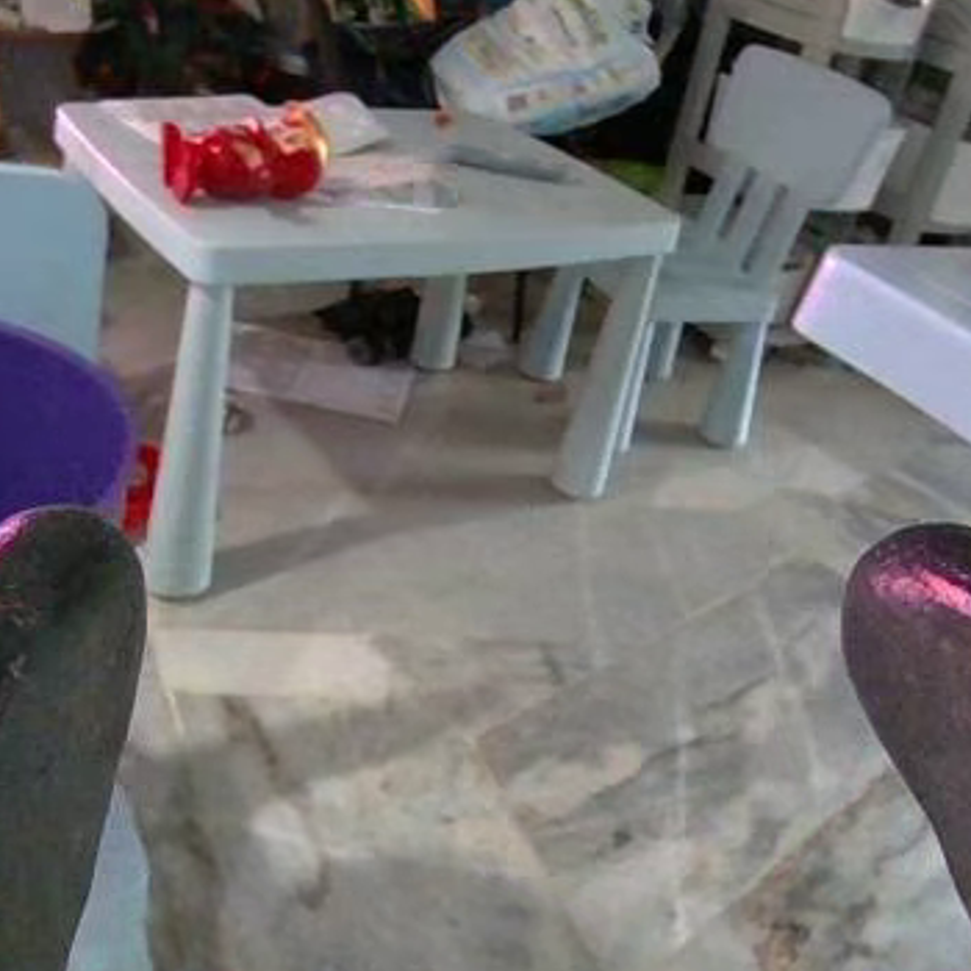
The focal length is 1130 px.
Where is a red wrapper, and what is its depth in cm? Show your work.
Location: (242, 162)
Endpoints: (166, 169), (325, 148)
Apparent span = sqrt((325 - 166)^2 + (169 - 148)^2) = 160 px
True span ≈ 18.1 cm
Depth = focal length * true span / apparent span = 1130 * 18.1 / 160 = 127.8 cm
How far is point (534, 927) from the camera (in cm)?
105.0
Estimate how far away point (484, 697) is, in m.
1.295
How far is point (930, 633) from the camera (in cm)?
8.9
